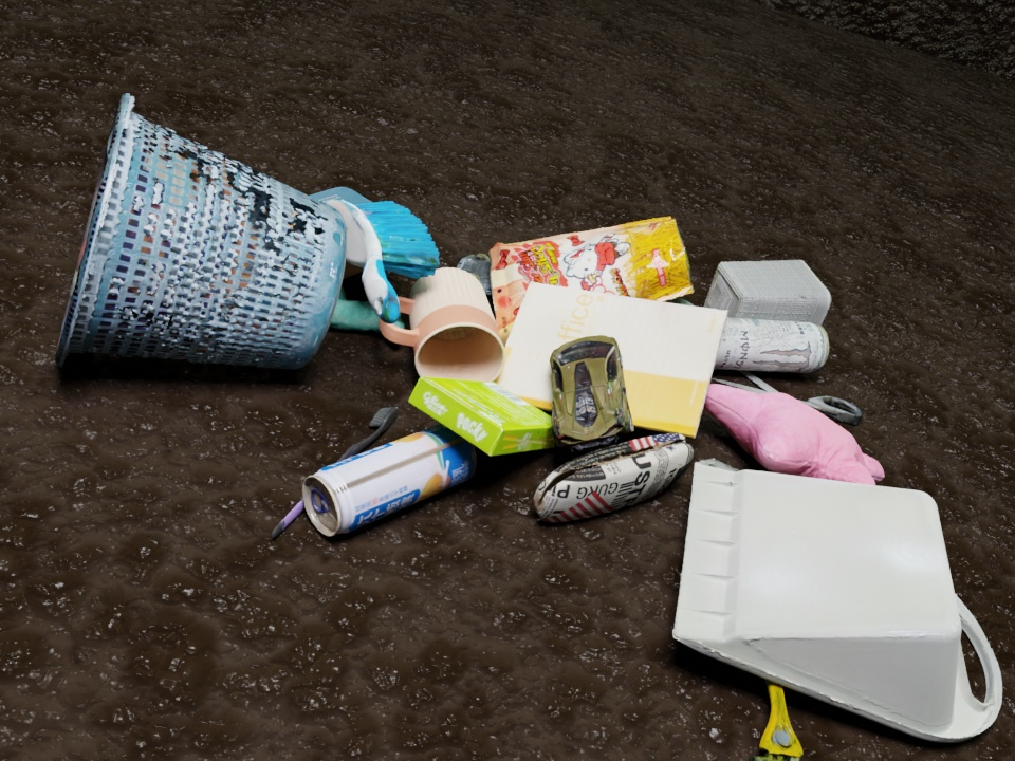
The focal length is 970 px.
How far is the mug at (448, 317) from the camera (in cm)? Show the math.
Opposite edges: (379, 326), (497, 326)
True span across the line of sight ≈ 11.3 cm
Span in the image = 497 - 379 = 118 px
Distance = focal length · true span / span in the image = 970 · 11.3 / 118 = 92.9 cm
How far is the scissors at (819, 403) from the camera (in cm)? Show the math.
Opposite edges: (715, 378), (858, 424)
True span across the line of sight ≈ 16.4 cm
Span in the image = √((858 - 715)² + (424 - 378)²) = 150 px
Distance = focal length · true span / span in the image = 970 · 16.4 / 150 = 106.1 cm
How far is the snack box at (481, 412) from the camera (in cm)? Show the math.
Opposite edges: (420, 378), (542, 449)
True span across the line of sight ≈ 12.2 cm
Span in the image = √((542 - 420)² + (449 - 378)²) = 141 px
Distance = focal length · true span / span in the image = 970 · 12.2 / 141 = 83.9 cm
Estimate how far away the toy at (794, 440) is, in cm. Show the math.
Opposite edges: (710, 385), (884, 476)
True span across the line of sight ≈ 19.0 cm
Span in the image = √((884 - 710)² + (476 - 385)²) = 196 px
Distance = focal length · true span / span in the image = 970 · 19.0 / 196 = 94.0 cm
